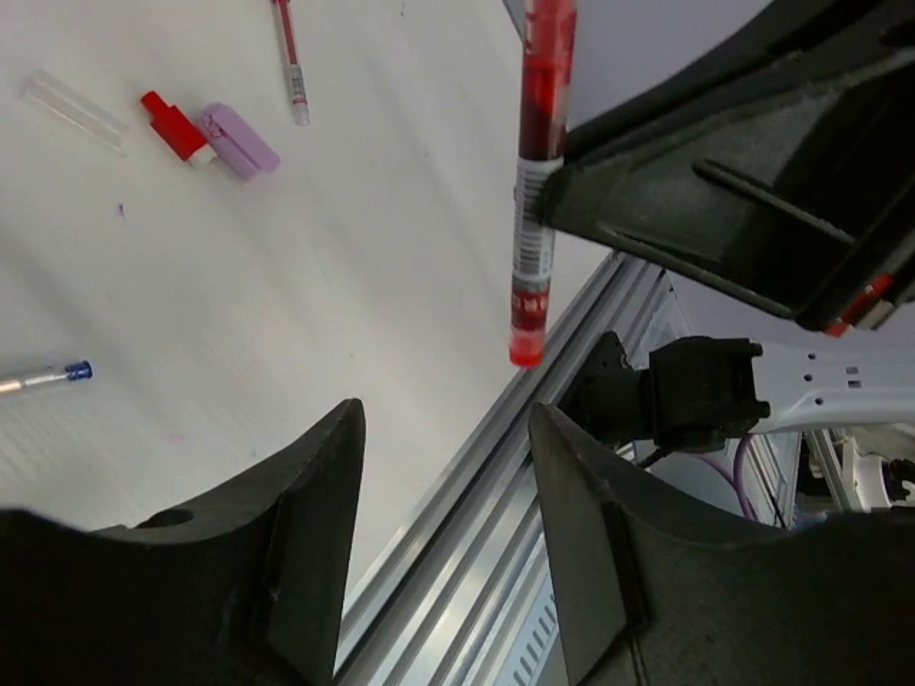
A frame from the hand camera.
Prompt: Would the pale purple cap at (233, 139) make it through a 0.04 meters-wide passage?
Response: yes

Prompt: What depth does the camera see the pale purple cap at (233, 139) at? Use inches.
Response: 11.6 inches

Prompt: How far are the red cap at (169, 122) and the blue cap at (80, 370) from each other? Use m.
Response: 0.133 meters

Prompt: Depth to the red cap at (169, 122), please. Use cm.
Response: 27.8 centimeters

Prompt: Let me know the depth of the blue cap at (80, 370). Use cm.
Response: 23.2 centimeters

